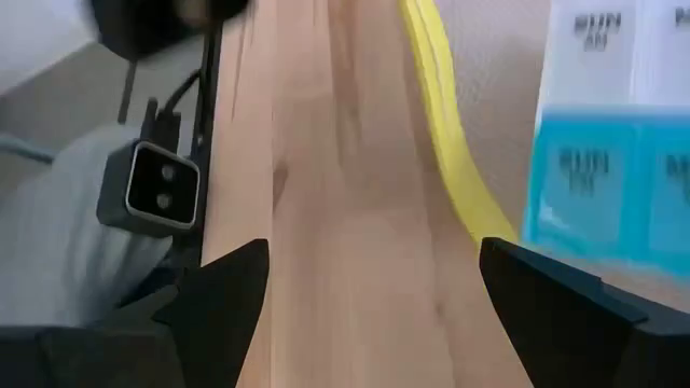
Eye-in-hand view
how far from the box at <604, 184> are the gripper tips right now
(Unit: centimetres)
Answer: 6.8 cm
